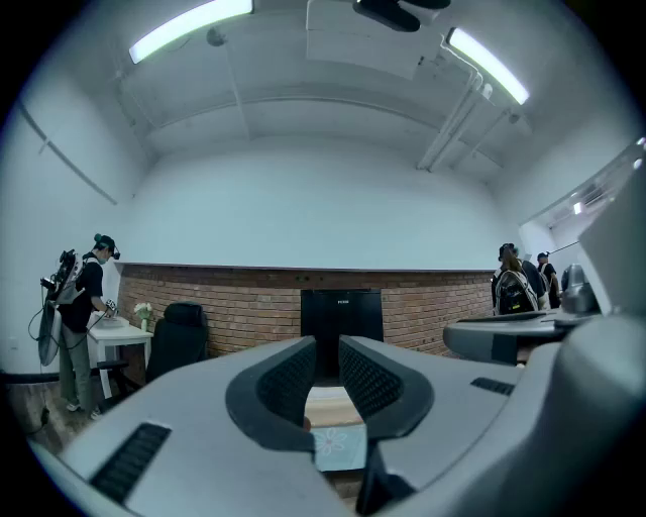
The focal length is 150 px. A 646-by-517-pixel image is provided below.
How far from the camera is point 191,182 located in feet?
4.19

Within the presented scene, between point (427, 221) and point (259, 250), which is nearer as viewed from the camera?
point (259, 250)

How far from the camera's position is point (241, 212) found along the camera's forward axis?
1.22 meters

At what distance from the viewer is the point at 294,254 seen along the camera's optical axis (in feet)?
3.77

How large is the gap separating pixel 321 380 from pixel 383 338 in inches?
14.43

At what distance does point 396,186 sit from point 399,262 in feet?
2.85

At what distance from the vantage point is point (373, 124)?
4.697ft

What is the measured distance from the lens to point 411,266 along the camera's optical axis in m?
1.22

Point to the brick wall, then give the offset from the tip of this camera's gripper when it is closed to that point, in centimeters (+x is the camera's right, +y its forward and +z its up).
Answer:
(242,302), offset (-67.6, 102.0, -28.9)

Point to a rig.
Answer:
(68,275)

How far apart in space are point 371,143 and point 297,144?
0.96 m

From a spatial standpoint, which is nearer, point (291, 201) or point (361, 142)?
point (291, 201)

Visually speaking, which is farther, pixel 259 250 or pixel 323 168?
pixel 323 168

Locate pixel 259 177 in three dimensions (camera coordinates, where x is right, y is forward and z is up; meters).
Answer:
(-0.648, 1.343, 0.828)

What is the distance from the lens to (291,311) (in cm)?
114.9

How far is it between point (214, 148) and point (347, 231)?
2.02 m

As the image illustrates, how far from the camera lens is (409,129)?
1.41 metres

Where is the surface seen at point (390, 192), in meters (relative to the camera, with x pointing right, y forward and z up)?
(0.672, 1.437, 0.705)

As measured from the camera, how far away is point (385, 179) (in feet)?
4.88
